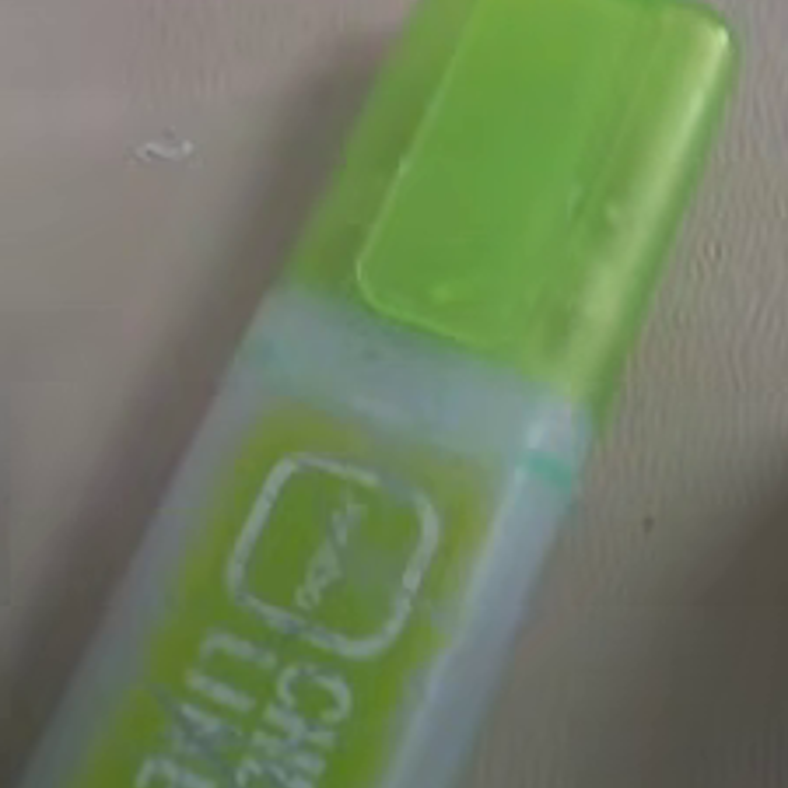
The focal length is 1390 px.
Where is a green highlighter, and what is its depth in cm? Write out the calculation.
Position in the image: (383, 534)
Edge pixels: (153, 533), (492, 684)
Span in the image = √((492 - 153)² + (684 - 533)²) = 371 px
Actual span ≈ 2.3 cm
Distance from the camera = focal length × actual span / span in the image = 1390 × 2.3 / 371 = 8.6 cm
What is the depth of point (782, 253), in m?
0.11
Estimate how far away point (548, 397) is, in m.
0.09
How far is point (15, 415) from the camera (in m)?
0.11
